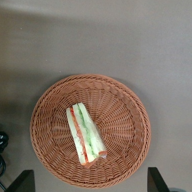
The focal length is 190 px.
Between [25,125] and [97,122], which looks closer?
[97,122]

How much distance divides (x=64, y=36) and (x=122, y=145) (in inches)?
12.46

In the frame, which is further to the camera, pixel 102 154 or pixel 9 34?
pixel 9 34

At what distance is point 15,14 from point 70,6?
136 millimetres

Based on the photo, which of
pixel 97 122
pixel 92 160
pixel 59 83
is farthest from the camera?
pixel 97 122

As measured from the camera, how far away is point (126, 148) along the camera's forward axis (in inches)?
20.17

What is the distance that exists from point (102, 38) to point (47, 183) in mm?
436

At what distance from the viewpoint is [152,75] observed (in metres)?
0.485

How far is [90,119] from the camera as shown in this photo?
18.53 inches

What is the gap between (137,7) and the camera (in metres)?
0.465

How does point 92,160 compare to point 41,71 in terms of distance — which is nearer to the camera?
point 92,160

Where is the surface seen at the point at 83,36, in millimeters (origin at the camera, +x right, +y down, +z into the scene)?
(-29, -146, 494)

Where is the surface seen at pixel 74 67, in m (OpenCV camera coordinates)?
(-0.053, -0.071, 0.509)

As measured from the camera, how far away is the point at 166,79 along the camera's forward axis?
1.582ft

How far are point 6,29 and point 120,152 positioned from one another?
42.6 cm

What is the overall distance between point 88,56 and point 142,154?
0.918 feet

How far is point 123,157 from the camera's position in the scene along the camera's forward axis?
0.515 m

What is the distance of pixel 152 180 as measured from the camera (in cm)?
12.3

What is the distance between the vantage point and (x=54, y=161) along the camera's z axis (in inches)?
20.41

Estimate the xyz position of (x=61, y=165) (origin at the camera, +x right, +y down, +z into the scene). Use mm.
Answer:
(-89, 186, 523)

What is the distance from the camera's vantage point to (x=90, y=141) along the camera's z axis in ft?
1.411

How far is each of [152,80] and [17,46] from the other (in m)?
0.350

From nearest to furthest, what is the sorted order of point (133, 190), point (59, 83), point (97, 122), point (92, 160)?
point (92, 160) → point (59, 83) → point (97, 122) → point (133, 190)
